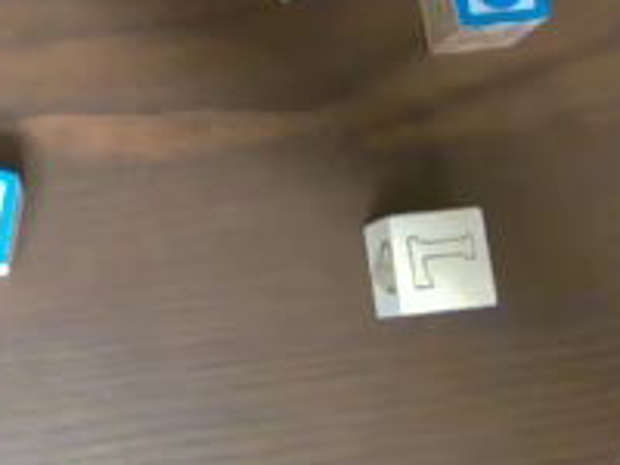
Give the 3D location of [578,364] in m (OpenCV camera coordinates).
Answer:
(0.085, 0.042, 0.357)

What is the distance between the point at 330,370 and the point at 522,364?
6.3cm

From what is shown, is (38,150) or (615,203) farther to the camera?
(615,203)

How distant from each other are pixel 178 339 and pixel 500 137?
130 millimetres

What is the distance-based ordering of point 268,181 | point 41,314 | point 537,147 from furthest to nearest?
point 537,147, point 268,181, point 41,314

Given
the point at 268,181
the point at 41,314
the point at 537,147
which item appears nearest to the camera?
the point at 41,314

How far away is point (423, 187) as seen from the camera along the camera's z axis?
35.4cm

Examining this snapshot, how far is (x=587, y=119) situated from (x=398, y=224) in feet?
0.303

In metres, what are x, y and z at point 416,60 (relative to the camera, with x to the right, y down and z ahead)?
(0.035, -0.060, 0.359)

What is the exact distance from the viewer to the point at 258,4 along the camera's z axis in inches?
13.76

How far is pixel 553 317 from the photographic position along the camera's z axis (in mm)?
358

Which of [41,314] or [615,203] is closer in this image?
[41,314]

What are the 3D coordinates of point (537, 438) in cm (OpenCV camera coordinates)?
(7.0, 6.5, 35.1)

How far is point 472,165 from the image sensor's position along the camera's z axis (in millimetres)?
359

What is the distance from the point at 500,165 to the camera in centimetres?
36.1

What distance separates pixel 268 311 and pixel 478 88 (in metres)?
0.107

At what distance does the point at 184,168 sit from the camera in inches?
13.26

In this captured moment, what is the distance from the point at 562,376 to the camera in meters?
0.356

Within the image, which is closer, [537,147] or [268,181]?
[268,181]

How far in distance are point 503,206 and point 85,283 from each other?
0.143 m

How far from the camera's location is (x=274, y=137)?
0.345 meters

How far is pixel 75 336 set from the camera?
0.322 metres

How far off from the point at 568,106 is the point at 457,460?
12.6 cm
